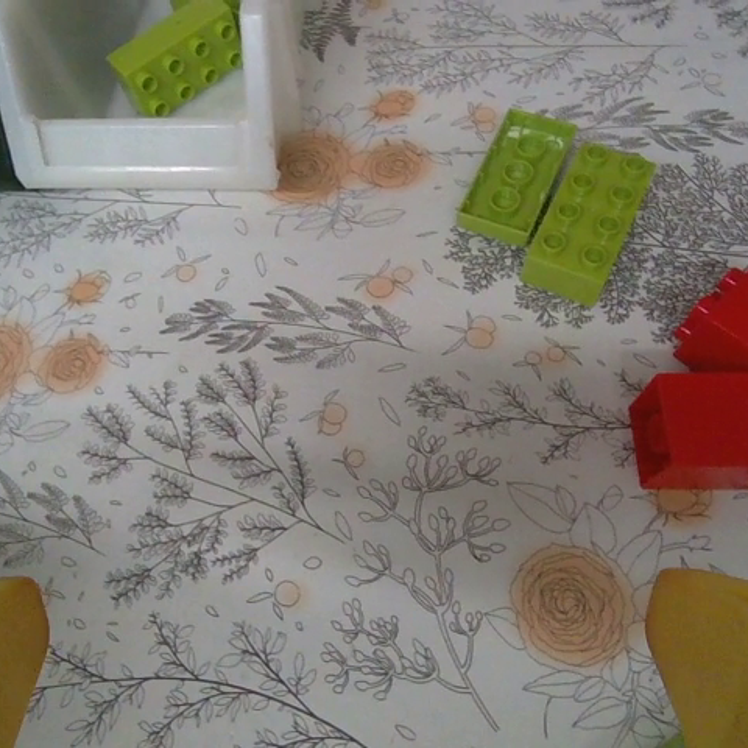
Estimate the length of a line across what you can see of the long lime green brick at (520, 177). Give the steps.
Real span ≈ 3.3 cm
Edge pixels: (484, 161), (551, 191)
Span in the image = √((551 − 484)² + (191 − 161)²) = 73 px
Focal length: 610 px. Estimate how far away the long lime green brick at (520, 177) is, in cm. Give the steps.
Depth = focal length × real span / span in the image = 610 × 3.3 / 73 = 27.6 cm
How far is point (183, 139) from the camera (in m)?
0.256
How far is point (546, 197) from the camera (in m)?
0.261
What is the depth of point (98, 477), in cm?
24.4
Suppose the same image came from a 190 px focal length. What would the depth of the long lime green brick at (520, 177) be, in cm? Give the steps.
Depth = focal length × real span / span in the image = 190 × 3.3 / 73 = 8.6 cm
